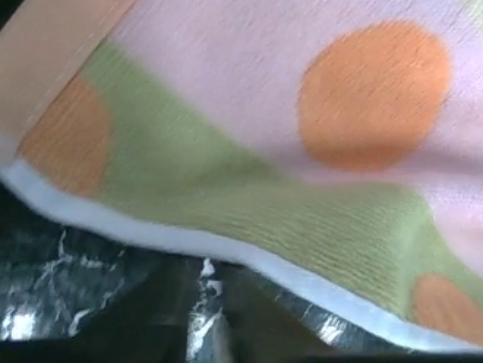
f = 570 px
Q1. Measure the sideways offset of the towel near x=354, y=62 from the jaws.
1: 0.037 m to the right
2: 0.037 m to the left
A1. 1

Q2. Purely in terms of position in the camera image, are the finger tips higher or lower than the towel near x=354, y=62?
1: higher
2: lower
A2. 2

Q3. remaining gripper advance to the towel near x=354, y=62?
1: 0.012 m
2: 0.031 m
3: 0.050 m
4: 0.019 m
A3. 2

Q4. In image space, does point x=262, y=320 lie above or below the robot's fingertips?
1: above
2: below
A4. 2

